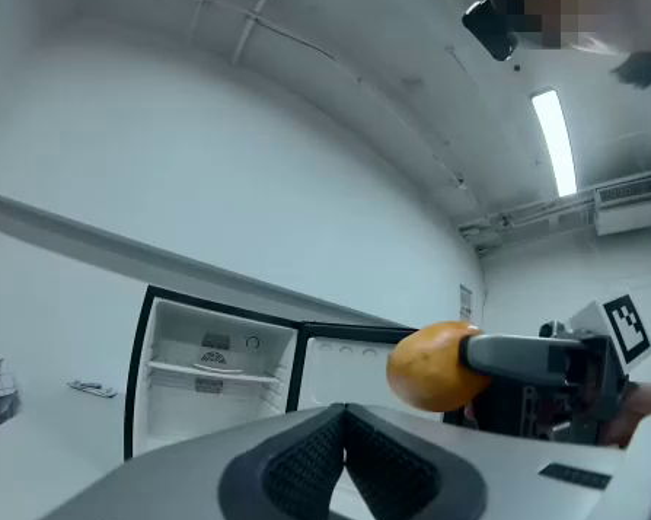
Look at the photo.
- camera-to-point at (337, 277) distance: 150 centimetres
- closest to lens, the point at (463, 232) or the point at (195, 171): the point at (195, 171)
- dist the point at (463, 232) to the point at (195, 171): 321 centimetres
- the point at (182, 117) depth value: 121 centimetres
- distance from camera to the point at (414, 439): 6 centimetres
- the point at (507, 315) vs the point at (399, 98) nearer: the point at (399, 98)
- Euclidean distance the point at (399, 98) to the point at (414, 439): 240 centimetres
